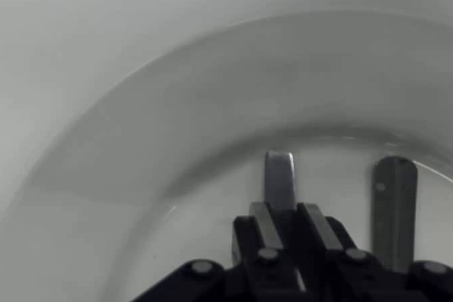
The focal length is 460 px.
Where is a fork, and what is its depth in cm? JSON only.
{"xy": [394, 212], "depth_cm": 17.1}
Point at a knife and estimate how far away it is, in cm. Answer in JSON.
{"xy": [280, 177], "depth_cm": 17.3}
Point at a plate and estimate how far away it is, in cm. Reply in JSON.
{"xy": [74, 192], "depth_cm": 16.2}
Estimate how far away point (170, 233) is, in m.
0.174
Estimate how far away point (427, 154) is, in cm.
17.5
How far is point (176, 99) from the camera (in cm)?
16.5
